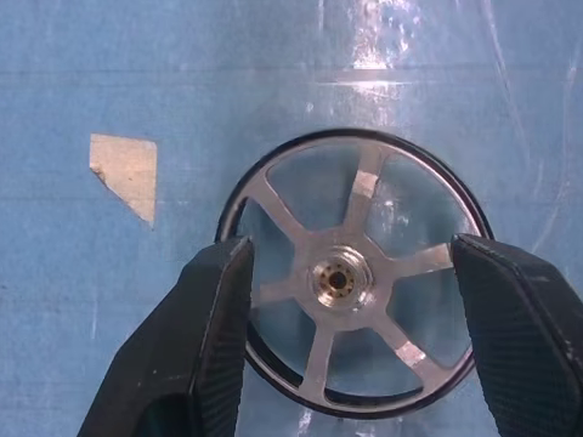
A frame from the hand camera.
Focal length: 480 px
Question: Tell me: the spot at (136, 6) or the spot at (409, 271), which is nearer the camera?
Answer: spot at (409, 271)

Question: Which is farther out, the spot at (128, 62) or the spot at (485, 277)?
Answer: spot at (128, 62)

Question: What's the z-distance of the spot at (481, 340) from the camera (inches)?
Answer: 3.6

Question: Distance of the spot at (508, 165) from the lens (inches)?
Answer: 6.0

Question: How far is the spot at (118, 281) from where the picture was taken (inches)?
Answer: 6.5

